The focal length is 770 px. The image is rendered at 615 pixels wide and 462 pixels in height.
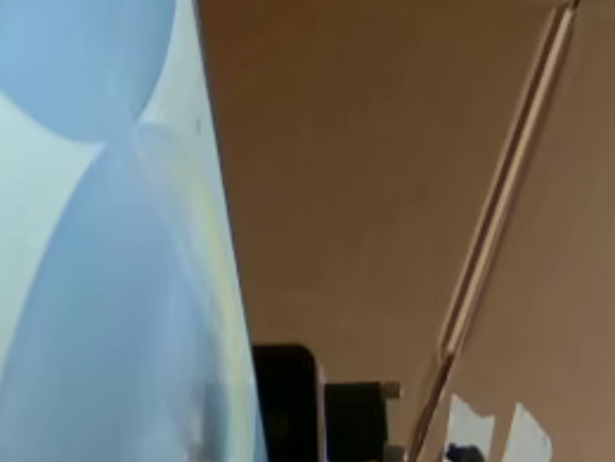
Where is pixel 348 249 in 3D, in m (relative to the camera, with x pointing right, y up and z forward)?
(0.044, -0.021, 0.861)

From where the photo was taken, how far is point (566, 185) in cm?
79.9

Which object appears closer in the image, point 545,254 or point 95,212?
point 95,212

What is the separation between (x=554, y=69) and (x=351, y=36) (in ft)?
0.67

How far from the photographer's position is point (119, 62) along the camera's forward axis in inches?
2.78

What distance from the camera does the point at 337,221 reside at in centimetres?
85.5

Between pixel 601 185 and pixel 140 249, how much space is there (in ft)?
2.55

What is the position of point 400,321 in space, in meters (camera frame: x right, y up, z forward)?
(0.102, -0.100, 0.873)

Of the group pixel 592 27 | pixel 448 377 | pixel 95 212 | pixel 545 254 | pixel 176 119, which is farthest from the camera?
pixel 448 377

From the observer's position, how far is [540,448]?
884 mm

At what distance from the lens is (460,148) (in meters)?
0.81

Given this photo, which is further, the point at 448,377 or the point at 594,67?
the point at 448,377

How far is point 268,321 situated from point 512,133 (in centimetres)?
34.2

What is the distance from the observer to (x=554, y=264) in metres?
0.82

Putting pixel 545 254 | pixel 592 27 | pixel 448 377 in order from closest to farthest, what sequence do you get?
1. pixel 592 27
2. pixel 545 254
3. pixel 448 377

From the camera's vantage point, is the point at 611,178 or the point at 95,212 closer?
the point at 95,212

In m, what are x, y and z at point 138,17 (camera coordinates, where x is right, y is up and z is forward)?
(-0.017, 0.021, 0.075)

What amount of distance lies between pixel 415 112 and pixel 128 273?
2.467ft

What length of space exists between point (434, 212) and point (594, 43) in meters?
0.23

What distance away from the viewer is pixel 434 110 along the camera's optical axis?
804mm

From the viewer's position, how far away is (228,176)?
0.86 meters

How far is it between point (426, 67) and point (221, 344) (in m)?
0.71

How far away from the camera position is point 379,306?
0.87m
